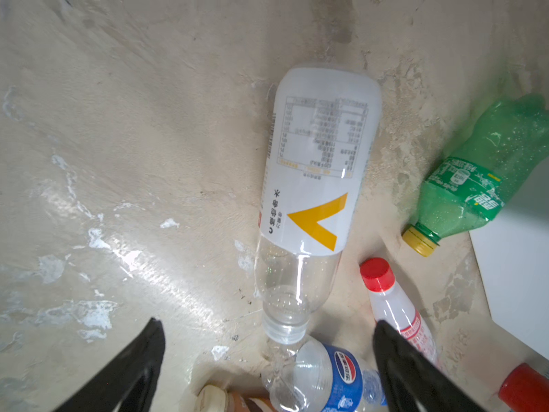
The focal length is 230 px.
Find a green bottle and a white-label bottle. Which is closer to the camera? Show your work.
Green bottle: pixel (518, 132), depth ≈ 19.6 cm
White-label bottle: pixel (328, 102), depth ≈ 12.2 cm
Comparison: 12.2 < 19.6
Closer to the camera: white-label bottle
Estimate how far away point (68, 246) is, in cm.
16.0
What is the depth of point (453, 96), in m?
0.231
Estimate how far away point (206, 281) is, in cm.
20.0
